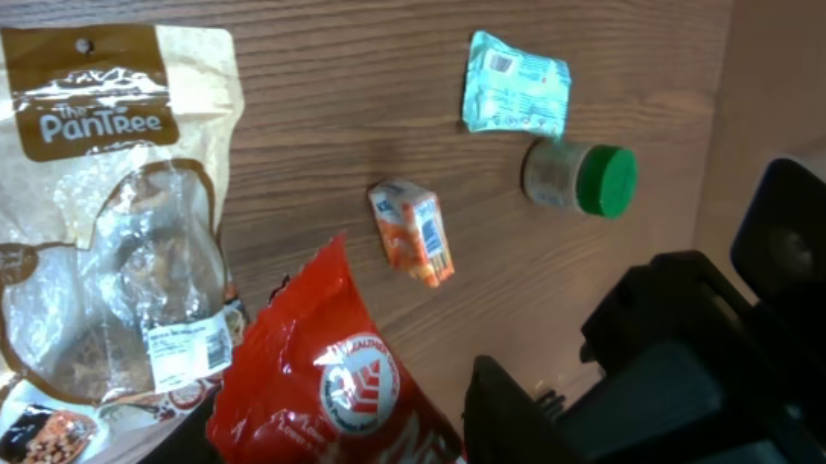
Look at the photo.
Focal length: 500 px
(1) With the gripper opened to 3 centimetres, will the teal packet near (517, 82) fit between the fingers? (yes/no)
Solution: no
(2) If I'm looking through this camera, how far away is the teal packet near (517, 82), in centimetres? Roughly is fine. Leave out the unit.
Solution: 43
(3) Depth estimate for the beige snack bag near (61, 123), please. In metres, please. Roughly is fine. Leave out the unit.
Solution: 0.23
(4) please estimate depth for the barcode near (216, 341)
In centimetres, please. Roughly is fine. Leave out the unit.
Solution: 29
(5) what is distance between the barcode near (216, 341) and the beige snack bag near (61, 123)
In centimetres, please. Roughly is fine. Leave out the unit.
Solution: 15
